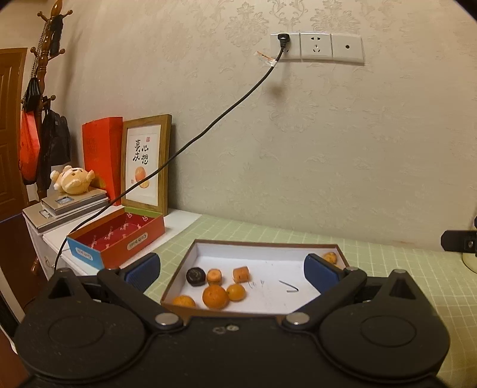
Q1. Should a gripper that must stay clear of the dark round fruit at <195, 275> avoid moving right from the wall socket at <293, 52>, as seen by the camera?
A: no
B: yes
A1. A

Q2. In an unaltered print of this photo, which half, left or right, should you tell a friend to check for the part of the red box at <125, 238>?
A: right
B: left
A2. B

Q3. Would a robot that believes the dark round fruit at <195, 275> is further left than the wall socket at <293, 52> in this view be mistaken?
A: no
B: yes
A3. A

